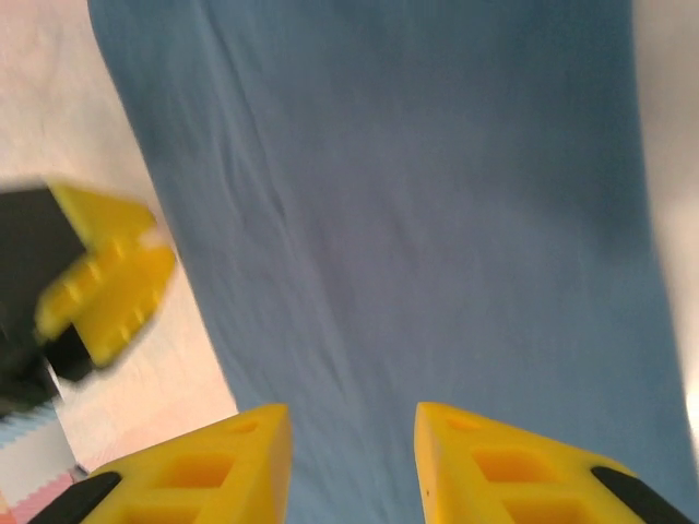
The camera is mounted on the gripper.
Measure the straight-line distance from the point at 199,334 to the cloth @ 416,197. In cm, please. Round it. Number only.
18
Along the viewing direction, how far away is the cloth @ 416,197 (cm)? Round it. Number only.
15
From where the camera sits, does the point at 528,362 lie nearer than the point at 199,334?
Yes
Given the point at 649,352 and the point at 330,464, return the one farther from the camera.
point at 330,464
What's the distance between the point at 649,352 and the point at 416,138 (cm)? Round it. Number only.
10
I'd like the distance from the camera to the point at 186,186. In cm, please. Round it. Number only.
23
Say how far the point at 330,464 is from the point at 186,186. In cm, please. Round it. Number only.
17
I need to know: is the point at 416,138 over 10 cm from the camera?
Yes
